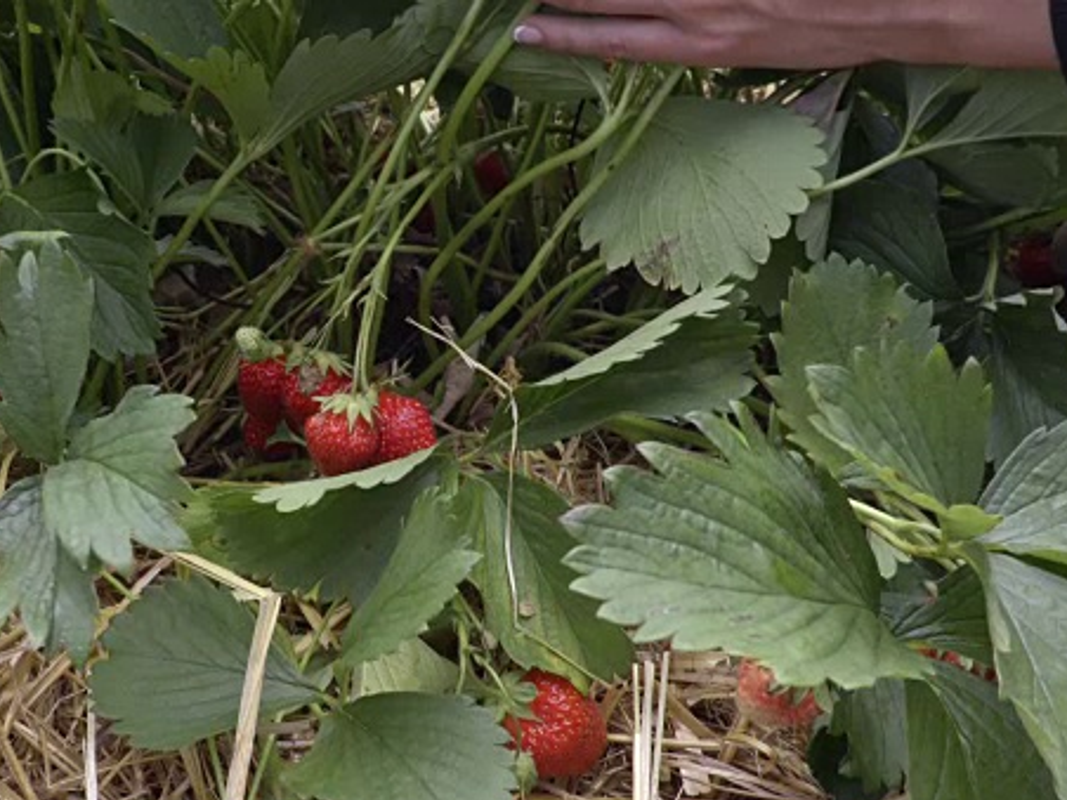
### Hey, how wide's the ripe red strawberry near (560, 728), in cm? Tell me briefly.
Around 3.5 centimetres across.

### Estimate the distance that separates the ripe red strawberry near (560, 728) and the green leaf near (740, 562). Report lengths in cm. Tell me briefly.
Looks like 9.9 centimetres.

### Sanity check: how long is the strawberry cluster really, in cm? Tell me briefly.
It's about 6.7 centimetres long.

